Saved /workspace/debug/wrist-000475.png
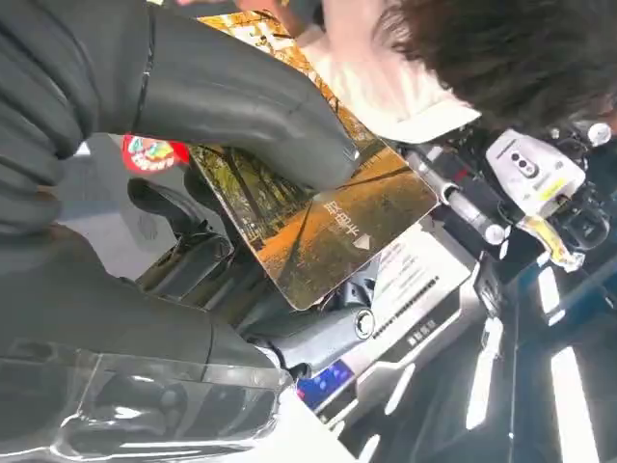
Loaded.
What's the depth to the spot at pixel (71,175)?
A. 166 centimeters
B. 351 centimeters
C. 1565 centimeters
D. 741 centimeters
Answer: A. 166 centimeters
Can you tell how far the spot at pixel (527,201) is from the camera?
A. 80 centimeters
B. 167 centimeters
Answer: B. 167 centimeters
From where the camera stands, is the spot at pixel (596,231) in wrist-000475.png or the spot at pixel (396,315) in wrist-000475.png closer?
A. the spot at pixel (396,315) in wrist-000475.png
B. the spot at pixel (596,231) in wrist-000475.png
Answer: B. the spot at pixel (596,231) in wrist-000475.png
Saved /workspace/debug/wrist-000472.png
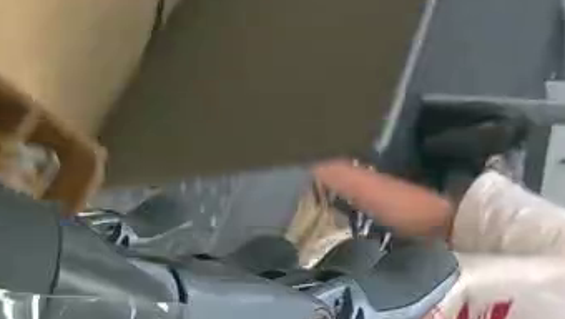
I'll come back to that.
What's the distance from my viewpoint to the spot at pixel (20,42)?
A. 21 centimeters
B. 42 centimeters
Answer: B. 42 centimeters
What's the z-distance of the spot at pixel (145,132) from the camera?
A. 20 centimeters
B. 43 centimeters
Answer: B. 43 centimeters
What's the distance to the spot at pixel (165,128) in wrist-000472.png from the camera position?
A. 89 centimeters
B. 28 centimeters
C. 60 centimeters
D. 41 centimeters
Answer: D. 41 centimeters
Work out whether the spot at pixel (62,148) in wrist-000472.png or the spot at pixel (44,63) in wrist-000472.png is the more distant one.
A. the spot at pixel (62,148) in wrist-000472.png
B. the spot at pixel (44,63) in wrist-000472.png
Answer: B. the spot at pixel (44,63) in wrist-000472.png
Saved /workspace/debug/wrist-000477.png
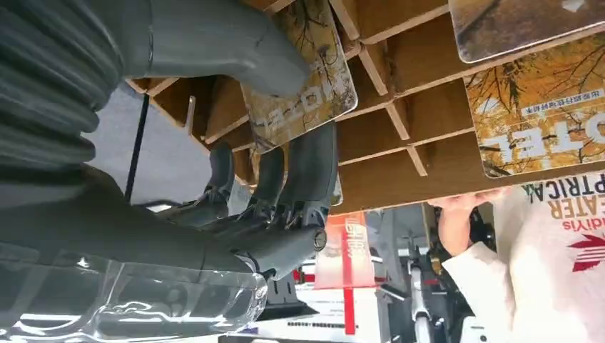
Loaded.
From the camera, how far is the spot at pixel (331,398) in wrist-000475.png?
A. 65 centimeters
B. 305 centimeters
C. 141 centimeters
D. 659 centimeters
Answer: D. 659 centimeters
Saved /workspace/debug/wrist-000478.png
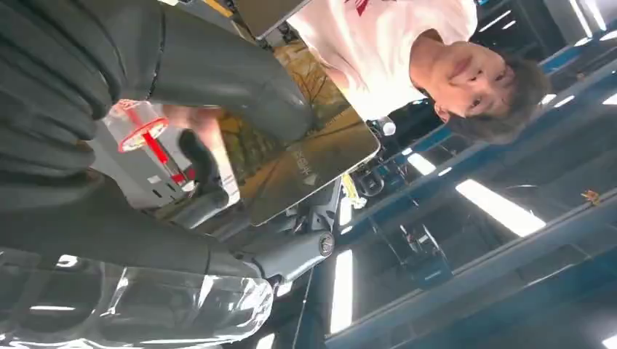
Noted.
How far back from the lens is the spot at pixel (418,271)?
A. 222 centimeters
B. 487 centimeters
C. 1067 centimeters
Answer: A. 222 centimeters
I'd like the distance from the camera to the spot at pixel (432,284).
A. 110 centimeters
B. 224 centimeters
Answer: B. 224 centimeters
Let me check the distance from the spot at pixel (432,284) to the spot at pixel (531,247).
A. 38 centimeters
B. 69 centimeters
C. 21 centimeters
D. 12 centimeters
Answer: B. 69 centimeters
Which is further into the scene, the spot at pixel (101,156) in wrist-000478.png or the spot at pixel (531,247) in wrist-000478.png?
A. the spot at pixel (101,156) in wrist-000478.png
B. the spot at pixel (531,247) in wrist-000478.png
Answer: B. the spot at pixel (531,247) in wrist-000478.png
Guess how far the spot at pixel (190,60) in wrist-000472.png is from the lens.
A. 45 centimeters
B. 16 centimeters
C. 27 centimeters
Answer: A. 45 centimeters
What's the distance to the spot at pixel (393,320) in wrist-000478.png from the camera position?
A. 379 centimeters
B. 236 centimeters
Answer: B. 236 centimeters
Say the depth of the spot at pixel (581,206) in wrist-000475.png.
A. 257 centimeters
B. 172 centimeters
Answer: B. 172 centimeters
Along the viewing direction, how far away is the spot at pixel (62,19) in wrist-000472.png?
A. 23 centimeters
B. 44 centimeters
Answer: B. 44 centimeters
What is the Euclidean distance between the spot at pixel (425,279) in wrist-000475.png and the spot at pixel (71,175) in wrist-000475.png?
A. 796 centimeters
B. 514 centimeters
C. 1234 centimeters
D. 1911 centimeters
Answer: B. 514 centimeters
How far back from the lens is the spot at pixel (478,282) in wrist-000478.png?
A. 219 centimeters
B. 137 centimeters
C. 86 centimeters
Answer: A. 219 centimeters
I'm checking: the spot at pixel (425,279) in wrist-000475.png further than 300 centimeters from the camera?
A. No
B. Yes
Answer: B. Yes
